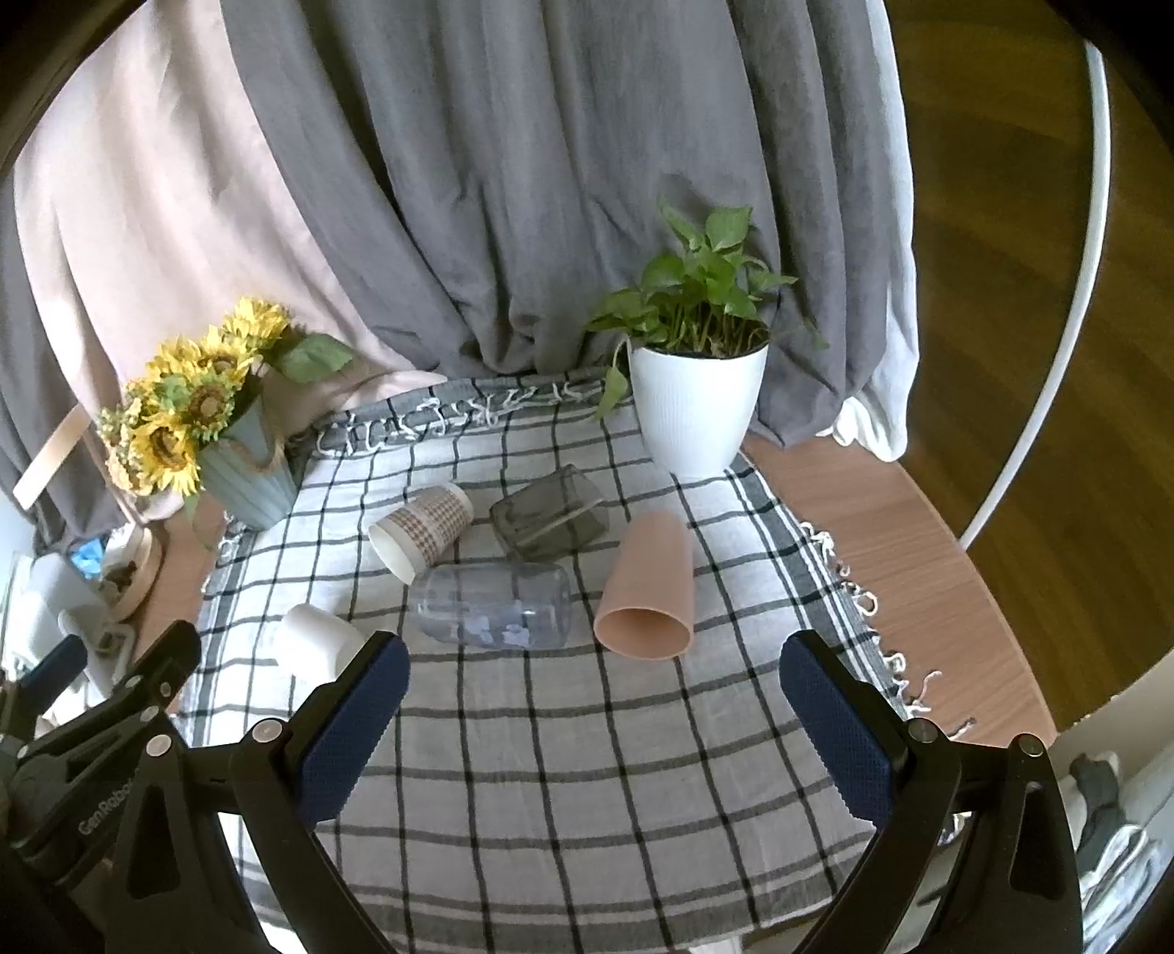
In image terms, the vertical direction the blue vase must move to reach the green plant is up.
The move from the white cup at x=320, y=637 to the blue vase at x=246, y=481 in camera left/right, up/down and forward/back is 194 mm left, 137 mm up and 117 mm forward.
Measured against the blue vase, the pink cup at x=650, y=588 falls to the right in the image.
